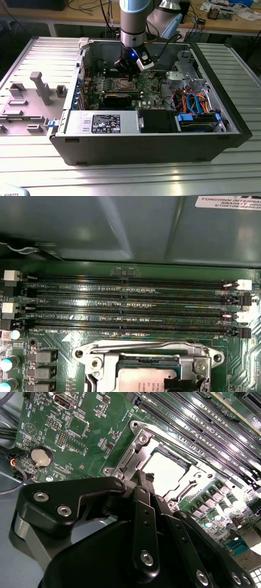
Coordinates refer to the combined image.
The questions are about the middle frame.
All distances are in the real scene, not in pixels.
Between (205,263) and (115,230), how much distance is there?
7.4 cm

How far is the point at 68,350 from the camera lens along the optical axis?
0.609 feet

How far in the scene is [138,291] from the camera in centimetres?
18.2

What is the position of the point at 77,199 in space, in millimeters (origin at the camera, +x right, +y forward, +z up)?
(-17, 86, 30)

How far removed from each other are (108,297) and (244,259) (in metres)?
0.092

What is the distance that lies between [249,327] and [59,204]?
14.5cm

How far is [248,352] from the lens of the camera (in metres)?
0.175

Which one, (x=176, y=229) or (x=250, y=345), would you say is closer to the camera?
(x=176, y=229)

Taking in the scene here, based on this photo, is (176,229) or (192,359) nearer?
(176,229)

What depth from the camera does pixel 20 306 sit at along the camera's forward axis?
17.9 cm

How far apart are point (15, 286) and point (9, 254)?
26 mm

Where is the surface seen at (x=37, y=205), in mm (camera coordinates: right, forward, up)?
(-32, 96, 31)

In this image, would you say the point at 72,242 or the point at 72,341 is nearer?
the point at 72,242

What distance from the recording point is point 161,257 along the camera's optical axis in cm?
16.0

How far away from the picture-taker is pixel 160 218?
9.5 cm

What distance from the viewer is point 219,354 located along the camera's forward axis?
0.581ft

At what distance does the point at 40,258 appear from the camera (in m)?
0.190
